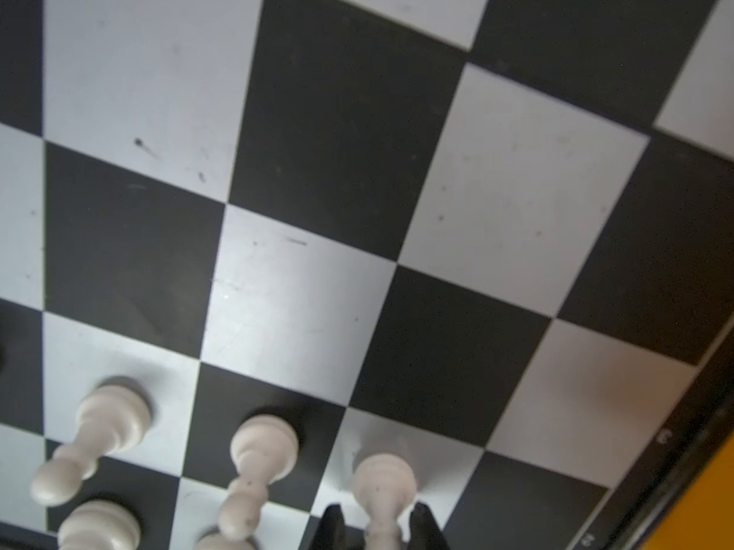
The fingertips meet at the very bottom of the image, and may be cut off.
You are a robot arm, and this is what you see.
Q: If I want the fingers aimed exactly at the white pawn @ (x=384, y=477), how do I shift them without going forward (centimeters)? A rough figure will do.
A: right: 0 cm, then up: 1 cm
